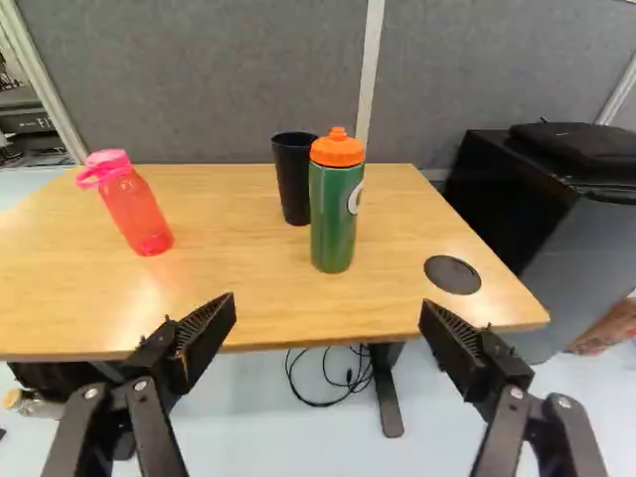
[request] Sweeping your eyes across this photo in one direction, from which side, left or right, should you start so that the pink bottle located at column 137, row 211 is seen before the green bottle located at column 334, row 221?
a) right
b) left
[reply] b
[request] If the green bottle located at column 334, row 221 were nudged slightly to the right in the image, would the gap between it and the pink bottle located at column 137, row 211 in the photo shrink?
a) no
b) yes
[reply] a
